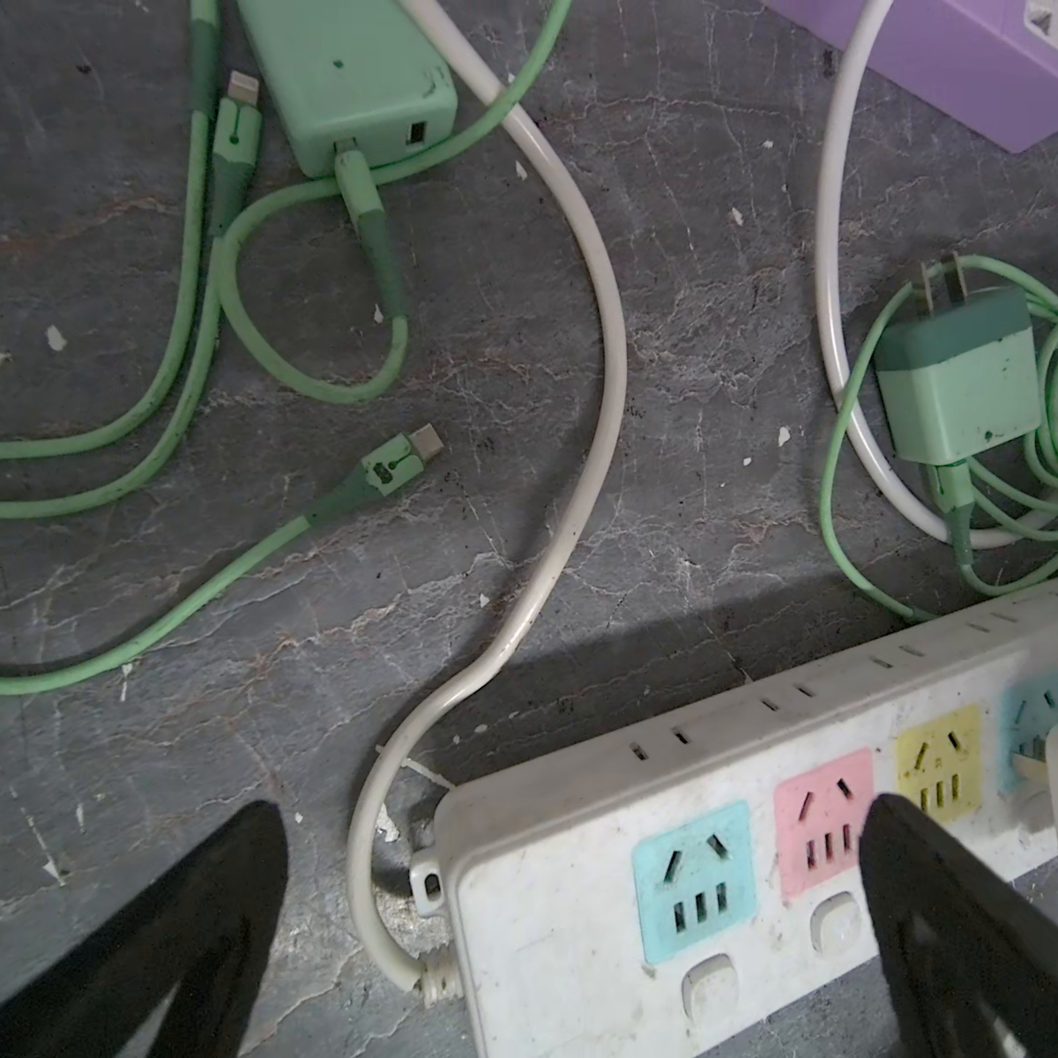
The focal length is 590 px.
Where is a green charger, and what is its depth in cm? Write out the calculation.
Location: (356, 75)
Edge pixels: (271, 96), (428, 43)
Size in the image = √((428 - 271)² + (96 - 43)²) = 166 px
Physical size ≈ 3.8 cm
Distance from the camera = focal length · physical size / size in the image = 590 · 3.8 / 166 = 13.5 cm
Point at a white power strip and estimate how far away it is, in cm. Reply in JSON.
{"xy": [638, 875], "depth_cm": 14.9}
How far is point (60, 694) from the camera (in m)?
0.14
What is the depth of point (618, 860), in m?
0.15
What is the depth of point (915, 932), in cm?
8.0
